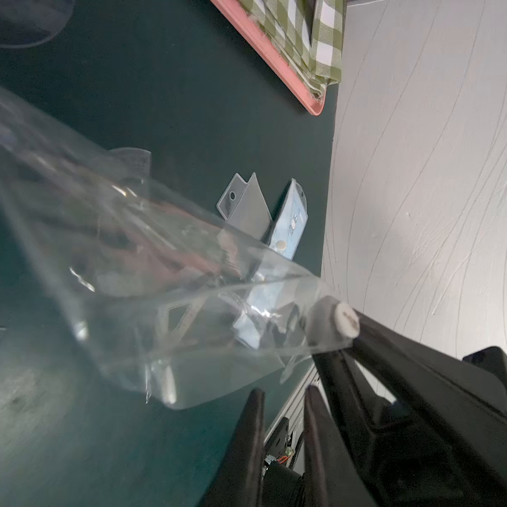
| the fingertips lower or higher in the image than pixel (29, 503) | Higher. |
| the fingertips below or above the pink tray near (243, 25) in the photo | Below. |
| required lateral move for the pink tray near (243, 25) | Left. |
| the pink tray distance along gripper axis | 239 mm. |
